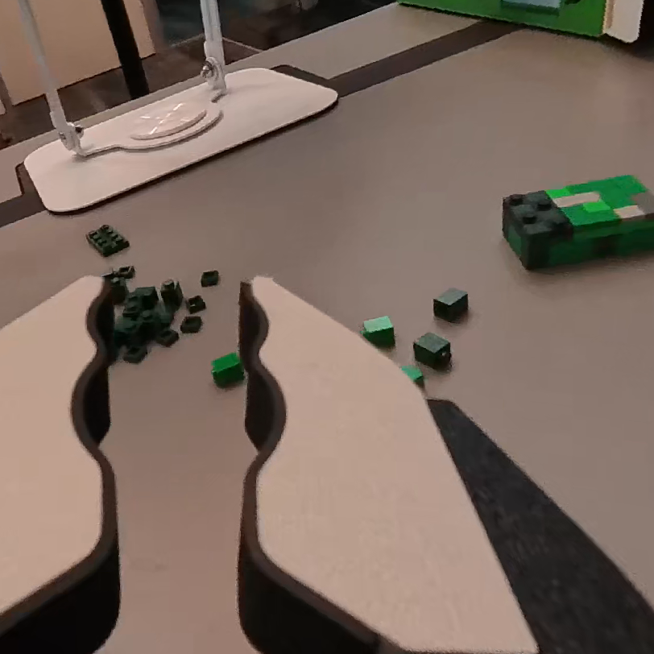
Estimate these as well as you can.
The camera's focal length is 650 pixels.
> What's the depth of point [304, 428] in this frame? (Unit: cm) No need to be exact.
The depth is 9 centimeters.
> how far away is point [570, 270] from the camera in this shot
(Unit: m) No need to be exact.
Close to 0.28 meters.
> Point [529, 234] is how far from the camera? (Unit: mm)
274 millimeters, roughly.
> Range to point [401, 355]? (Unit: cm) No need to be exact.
It's about 25 centimeters away.
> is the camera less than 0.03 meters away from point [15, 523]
No
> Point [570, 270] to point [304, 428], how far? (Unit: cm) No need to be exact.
21 centimeters
